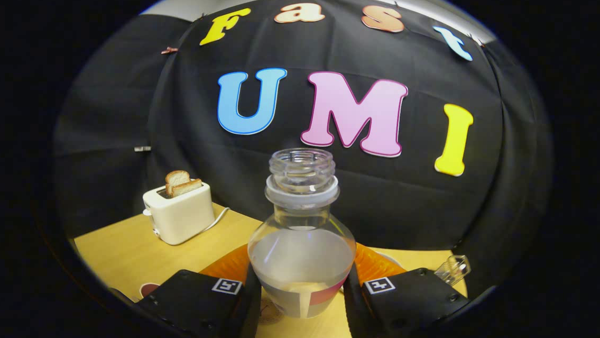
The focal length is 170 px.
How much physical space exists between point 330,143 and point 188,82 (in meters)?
0.83

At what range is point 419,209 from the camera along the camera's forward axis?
0.52 meters

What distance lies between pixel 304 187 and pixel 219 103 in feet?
2.47

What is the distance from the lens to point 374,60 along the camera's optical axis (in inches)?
18.51

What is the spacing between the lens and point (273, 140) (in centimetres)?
61.5

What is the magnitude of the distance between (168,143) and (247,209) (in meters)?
0.65

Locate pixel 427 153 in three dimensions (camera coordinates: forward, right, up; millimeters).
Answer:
(484, 442, 63)

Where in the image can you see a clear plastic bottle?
(302, 235)

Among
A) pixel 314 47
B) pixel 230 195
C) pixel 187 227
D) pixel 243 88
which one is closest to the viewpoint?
pixel 187 227

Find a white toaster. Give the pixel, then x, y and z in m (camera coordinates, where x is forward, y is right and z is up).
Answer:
[178,216], at (0.385, -0.343, -0.153)

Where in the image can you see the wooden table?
(121, 252)

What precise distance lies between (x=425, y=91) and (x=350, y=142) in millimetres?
379

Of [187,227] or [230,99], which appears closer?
[187,227]

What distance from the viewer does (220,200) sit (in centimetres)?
73.7

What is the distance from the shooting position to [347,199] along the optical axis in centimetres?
58.4

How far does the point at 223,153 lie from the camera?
684mm

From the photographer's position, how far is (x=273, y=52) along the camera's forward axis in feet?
1.80

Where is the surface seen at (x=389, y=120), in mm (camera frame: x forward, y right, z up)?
(500, 297, 186)

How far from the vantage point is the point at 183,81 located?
0.69m

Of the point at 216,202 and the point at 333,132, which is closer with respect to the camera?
the point at 333,132
